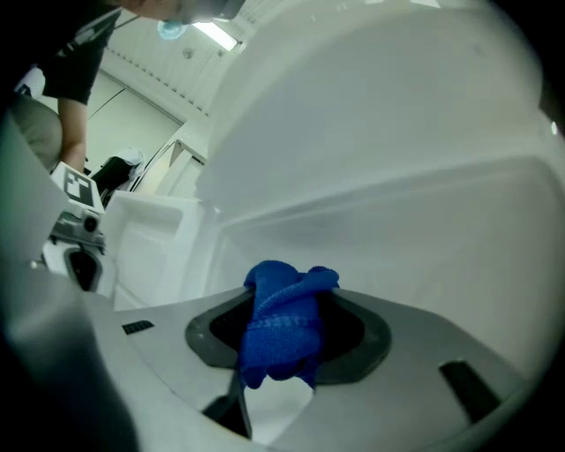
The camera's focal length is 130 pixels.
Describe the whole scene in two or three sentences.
A gripper seen through a wide-angle lens holds a piece of blue fabric in front of a large white, smooth-sided container. On the left, part of a person in a dark top is visible, along with other equipment. A bright ceiling light shines near the top of the picture.
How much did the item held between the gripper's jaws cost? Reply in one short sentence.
The photo can't show what it cost.
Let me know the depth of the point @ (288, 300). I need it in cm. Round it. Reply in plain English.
The point @ (288, 300) is at a depth of 8 cm.
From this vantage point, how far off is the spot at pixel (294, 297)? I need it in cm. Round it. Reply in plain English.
Measured from the camera, the spot at pixel (294, 297) is 8 cm away.
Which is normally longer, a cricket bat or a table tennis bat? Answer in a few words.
A cricket bat
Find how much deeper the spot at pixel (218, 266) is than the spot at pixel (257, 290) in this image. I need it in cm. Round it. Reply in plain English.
The distance from the camera to the spot at pixel (218, 266) exceeds that to the spot at pixel (257, 290) by 4 cm.
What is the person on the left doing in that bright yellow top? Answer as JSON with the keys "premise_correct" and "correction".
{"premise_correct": false, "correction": "The person's top is dark, not bright yellow."}
